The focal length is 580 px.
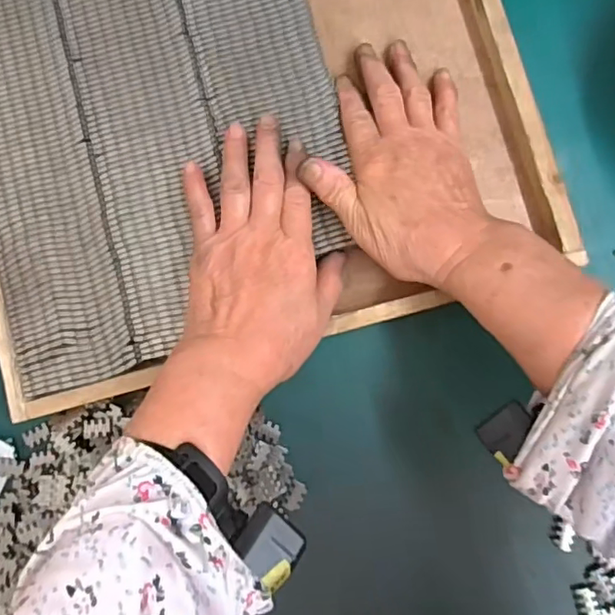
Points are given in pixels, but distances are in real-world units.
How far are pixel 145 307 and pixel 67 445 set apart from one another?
11.4cm

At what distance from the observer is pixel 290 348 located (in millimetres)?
353

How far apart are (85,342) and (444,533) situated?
0.916 ft

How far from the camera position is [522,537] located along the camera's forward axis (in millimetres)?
418

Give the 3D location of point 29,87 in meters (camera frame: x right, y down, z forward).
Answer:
(-0.204, -0.161, 0.397)

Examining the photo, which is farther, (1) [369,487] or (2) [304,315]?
(1) [369,487]

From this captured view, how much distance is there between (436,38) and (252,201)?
0.187 m

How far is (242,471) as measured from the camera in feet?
1.392

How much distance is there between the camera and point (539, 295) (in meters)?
0.304

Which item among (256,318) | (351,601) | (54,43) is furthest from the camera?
(351,601)

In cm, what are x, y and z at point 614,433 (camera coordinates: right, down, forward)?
(13.7, 5.4, 27.9)

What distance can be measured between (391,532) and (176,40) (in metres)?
0.378

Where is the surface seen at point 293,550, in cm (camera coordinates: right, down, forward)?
(-0.8, 12.1, 31.6)

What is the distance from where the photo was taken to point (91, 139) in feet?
1.299

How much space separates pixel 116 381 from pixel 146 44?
9.44 inches

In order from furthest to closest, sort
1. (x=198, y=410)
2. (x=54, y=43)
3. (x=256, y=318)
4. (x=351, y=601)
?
(x=351, y=601), (x=54, y=43), (x=256, y=318), (x=198, y=410)

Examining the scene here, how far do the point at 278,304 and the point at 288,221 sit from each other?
0.174 ft

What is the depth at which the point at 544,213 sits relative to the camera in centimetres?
39.8

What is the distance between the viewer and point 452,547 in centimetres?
42.7

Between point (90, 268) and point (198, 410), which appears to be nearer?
point (198, 410)

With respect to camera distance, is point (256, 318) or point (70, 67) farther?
point (70, 67)

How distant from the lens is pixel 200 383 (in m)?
0.321

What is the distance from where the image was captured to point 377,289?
0.404 meters
